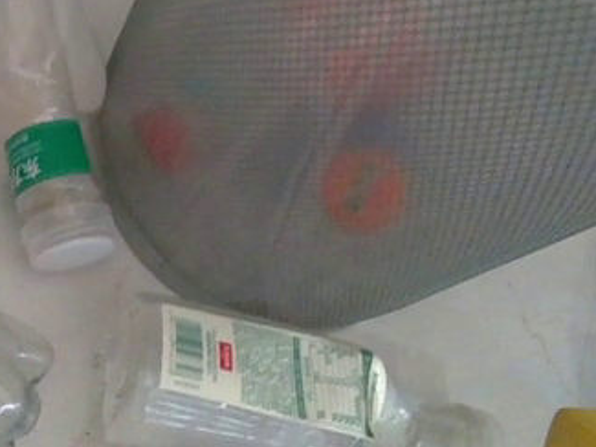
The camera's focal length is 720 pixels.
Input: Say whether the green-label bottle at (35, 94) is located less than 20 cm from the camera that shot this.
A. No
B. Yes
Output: A.
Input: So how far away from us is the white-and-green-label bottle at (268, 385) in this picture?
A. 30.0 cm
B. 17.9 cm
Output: A.
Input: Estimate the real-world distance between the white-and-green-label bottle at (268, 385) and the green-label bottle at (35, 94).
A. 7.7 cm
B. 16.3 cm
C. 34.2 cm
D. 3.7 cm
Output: B.
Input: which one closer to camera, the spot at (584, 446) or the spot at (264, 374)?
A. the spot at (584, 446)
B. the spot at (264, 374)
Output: A.
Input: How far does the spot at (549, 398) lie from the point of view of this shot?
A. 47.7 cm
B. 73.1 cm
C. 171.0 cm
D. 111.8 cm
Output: A.
